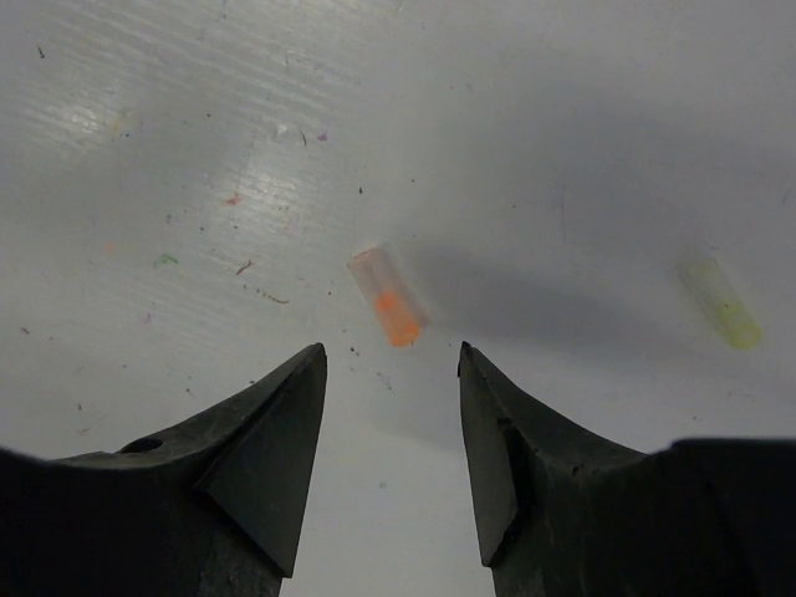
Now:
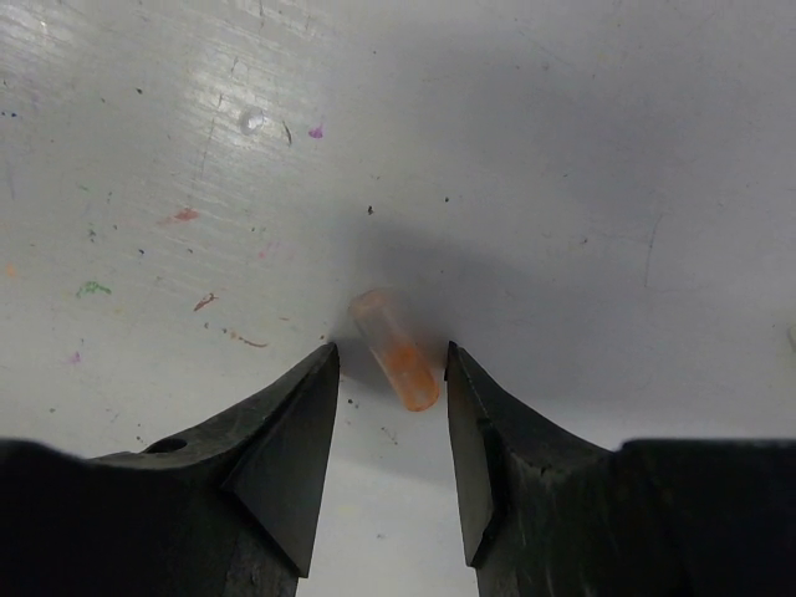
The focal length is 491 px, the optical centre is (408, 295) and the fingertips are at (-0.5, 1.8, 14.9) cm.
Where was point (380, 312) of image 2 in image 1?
[369, 266]
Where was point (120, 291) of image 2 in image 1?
[184, 261]
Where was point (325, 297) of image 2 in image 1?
[330, 259]
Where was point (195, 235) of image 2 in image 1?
[240, 215]
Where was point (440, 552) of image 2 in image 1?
[444, 505]
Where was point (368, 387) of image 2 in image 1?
[365, 335]
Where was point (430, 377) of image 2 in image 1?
[411, 317]
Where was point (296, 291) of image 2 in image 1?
[310, 255]
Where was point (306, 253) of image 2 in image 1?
[317, 225]
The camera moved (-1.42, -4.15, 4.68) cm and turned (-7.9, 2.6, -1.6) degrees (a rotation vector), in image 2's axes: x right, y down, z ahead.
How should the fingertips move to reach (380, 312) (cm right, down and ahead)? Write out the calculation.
Same point in image 1: (369, 266)
Lens distortion: small
Corrected for the turn = (369, 266) rotated by (7.9, -2.6, 1.6) degrees = (347, 195)
Parallax in y = 195 − 312 = -117 px
Pixels from centre = 195 − 295 = -100 px
Depth = (focal length × move down − pixels from centre × move ahead) ÷ parallax = (491 × (-4.15) − (-100) × 4.68) ÷ (-117) = (-2037.65 − (-468)) ÷ (-117) = -1569.65 ÷ (-117) = 13.4 cm
Right of the camera = (x − centre x) × depth ÷ focal length = (380 − 408) × 13.4 ÷ 491 = -0.8 cm
Down from the camera = (y − centre y) × depth ÷ focal length = (312 − 295) × 13.4 ÷ 491 = 0.5 cm
Offset = (right, down, depth) − fingertips = (-0.8, 0.5, 13.4) − (-0.5, 1.8, 14.9) = (-0.3, -1.3, -1.5) cm
Between the fingers? no
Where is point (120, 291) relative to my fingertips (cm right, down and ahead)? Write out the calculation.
Same point in image 1: (184, 261)
Lens distortion: small
Corrected for the turn = (184, 261) rotated by (7.9, -2.6, 1.6) degrees = (154, 183)
Parallax in y = 183 − 291 = -108 px
Pixels from centre = 183 − 295 = -112 px
Depth = (focal length × move down − pixels from centre × move ahead) ÷ parallax = (491 × (-4.15) − (-112) × 4.68) ÷ (-108) = (-2037.65 − (-524.16)) ÷ (-108) = -1513.49 ÷ (-108) = 14.0 cm
Right of the camera = (x − centre x) × depth ÷ focal length = (120 − 408) × 14.0 ÷ 491 = -8.2 cm
Down from the camera = (y − centre y) × depth ÷ focal length = (291 − 295) × 14.0 ÷ 491 = -0.1 cm
Offset = (right, down, depth) − fingertips = (-8.2, -0.1, 14.0) − (-0.5, 1.8, 14.9) = (-7.7, -1.9, -0.9) cm
Between the fingers? no
